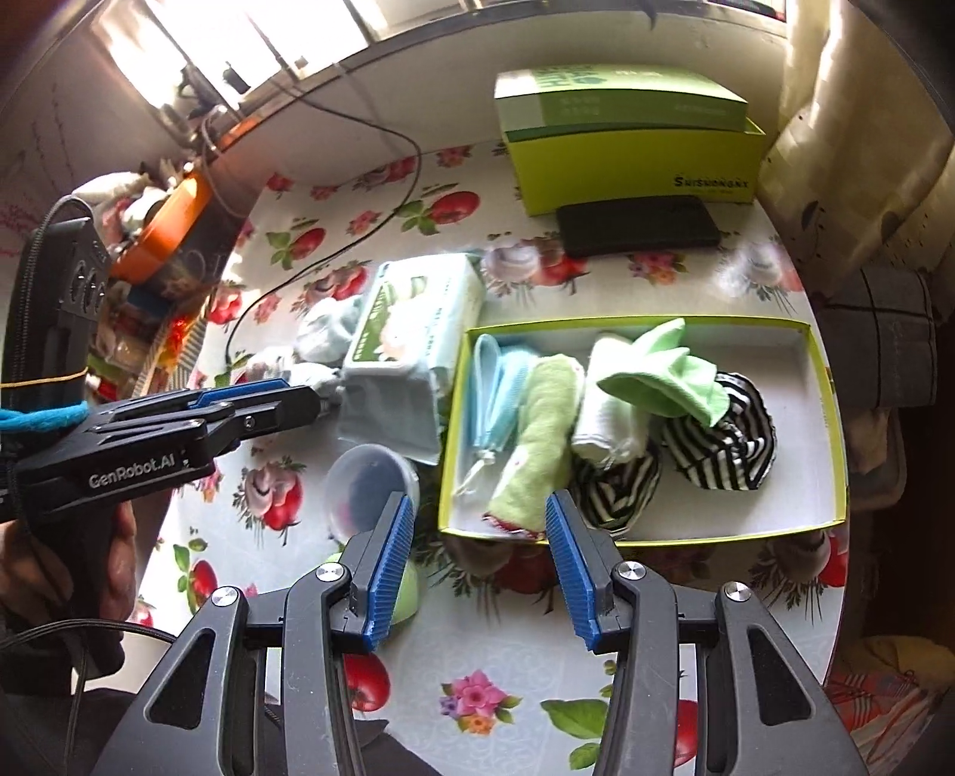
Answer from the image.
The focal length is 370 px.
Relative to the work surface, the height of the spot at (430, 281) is 64 mm.
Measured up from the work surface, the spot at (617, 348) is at 30 mm.
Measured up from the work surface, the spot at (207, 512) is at 0 mm.
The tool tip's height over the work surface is 129 mm.
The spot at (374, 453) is 60 mm above the work surface.
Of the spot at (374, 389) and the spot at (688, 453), the spot at (688, 453) is lower.
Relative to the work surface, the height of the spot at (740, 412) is 35 mm.
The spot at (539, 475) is 57 mm above the work surface.
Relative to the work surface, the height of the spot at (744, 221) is 0 mm.
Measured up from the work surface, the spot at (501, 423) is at 28 mm.
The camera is 256 mm above the work surface.
